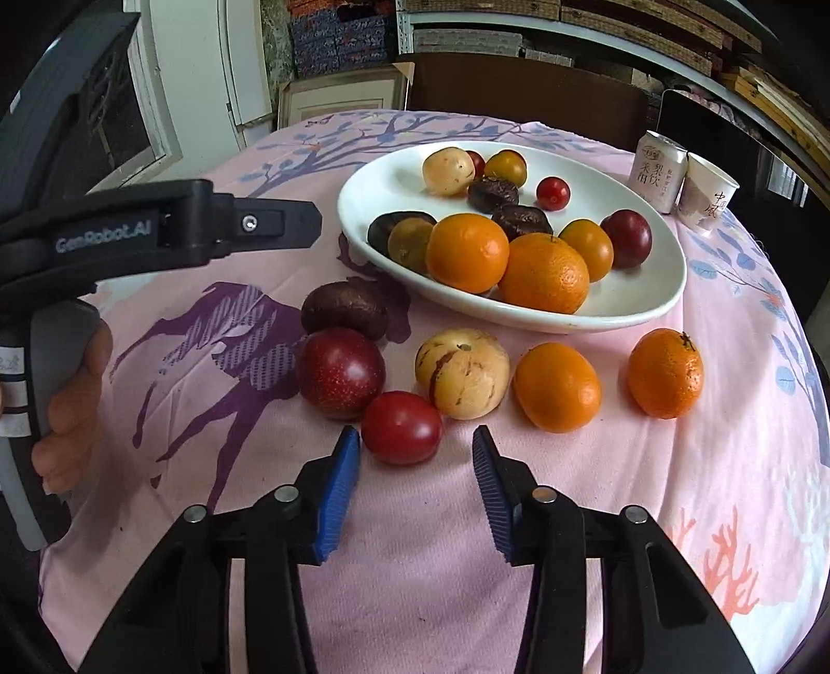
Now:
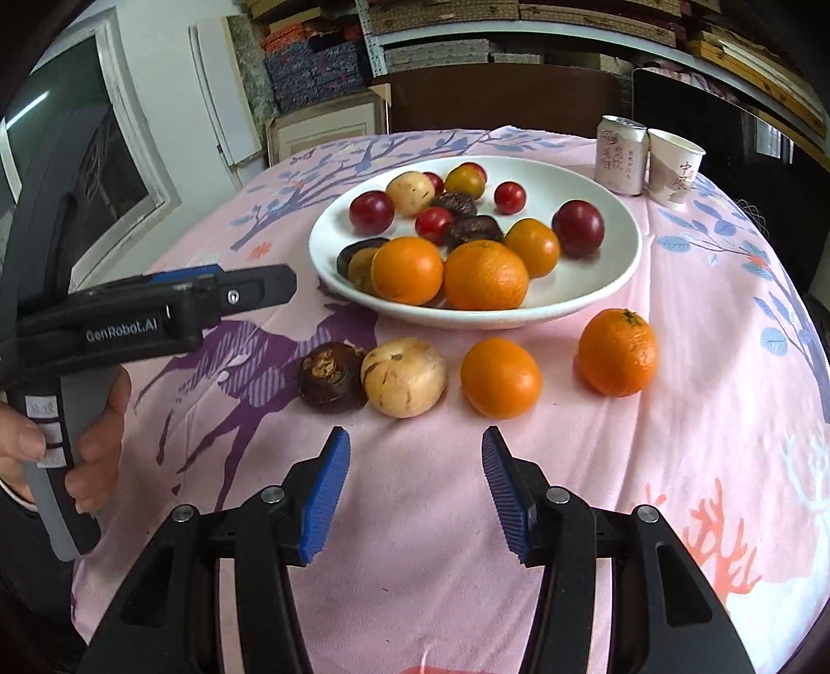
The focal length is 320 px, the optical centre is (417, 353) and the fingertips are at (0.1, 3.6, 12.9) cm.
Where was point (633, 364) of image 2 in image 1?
[686, 389]
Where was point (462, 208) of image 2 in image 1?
[506, 195]
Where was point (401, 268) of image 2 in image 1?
[465, 247]
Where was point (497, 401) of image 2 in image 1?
[559, 410]
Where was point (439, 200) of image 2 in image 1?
[482, 183]
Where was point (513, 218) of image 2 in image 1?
[559, 216]
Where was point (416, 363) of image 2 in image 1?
[491, 357]
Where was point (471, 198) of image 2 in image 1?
[515, 187]
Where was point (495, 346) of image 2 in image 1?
[558, 351]
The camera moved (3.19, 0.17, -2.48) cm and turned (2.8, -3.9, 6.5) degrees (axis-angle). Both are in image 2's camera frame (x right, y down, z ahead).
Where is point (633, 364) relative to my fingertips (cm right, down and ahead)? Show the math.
Same point in image 1: (686, 389)
Lens distortion: too large to triangulate
Estimated depth ~ 12.4 cm
Right of the camera ~ 10.0 cm
Down from the camera ~ 0.5 cm
From the fingertips = (right, down, depth) - fingertips = (10.0, 0.5, 12.4) - (0.1, 3.6, 12.9) = (9.9, -3.1, -0.5) cm
Between the fingers? no
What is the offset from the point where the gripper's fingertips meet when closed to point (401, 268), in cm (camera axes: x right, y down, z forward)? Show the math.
Same point in image 1: (465, 247)
Lens distortion: small
Corrected for the turn = (465, 247) rotated by (-2.8, 3.9, -6.5) degrees = (475, 257)
Shift in x = 475 - 401 = 74 px
Pixels from centre = 475 - 417 = 58 px
Depth = (focal length * move right - pixels from centre * move ahead) / shift = (320 * 3.19 - 58 * (-2.48)) / 74 = (1020.8 - (-143.84)) / 74 = 1164.64 / 74 = 15.7 cm
Right of the camera = (x - centre x) * depth / focal length = (401 - 417) * 15.7 / 320 = -0.8 cm
Down from the camera = (y - centre y) * depth / focal length = (268 - 353) * 15.7 / 320 = -4.2 cm
From the fingertips = (right, down, depth) - fingertips = (-0.8, -4.2, 15.7) - (0.1, 3.6, 12.9) = (-0.9, -7.8, 2.8) cm
Between the fingers? no
